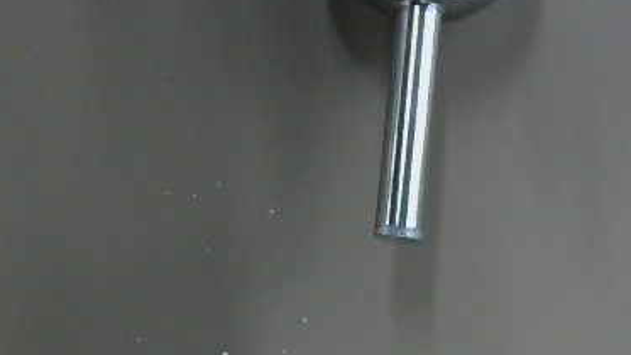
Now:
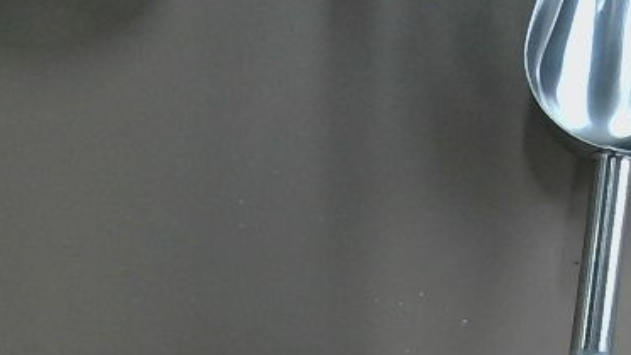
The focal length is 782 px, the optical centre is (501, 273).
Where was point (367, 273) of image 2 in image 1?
[154, 162]
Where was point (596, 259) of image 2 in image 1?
[400, 123]
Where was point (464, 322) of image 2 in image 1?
[272, 212]
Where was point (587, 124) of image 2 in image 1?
out of view
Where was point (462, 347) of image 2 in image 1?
[271, 241]
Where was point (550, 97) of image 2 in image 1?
out of view
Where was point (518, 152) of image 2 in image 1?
[322, 15]
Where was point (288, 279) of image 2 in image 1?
[59, 174]
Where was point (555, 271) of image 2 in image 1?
[374, 149]
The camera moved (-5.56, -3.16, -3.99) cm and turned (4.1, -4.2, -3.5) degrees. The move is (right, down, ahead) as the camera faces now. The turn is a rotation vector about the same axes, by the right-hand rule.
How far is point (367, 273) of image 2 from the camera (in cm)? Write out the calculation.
In image 1: (154, 162)
Lens distortion: small
Corrected for the turn = (154, 162) rotated by (-4.1, 4.2, 3.5) degrees = (228, 203)
Shift in x = 228 − 367 = -139 px
Pixels from centre = 228 − 501 = -273 px
Depth = (focal length × move right − pixels from centre × move ahead) / shift = (782 × (-5.56) − (-273) × (-3.99)) / (-139) = (-4347.92 − 1089.27) / (-139) = -5437.19 / (-139) = 39.1 cm
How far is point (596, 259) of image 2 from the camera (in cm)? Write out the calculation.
In image 1: (400, 123)
Lens distortion: small
Corrected for the turn = (400, 123) rotated by (-4.1, 4.2, 3.5) degrees = (466, 177)
Shift in x = 466 − 596 = -130 px
Pixels from centre = 466 − 501 = -35 px
Depth = (focal length × move right − pixels from centre × move ahead) / shift = (782 × (-5.56) − (-35) × (-3.99)) / (-130) = (-4347.92 − 139.65) / (-130) = -4487.57 / (-130) = 34.5 cm
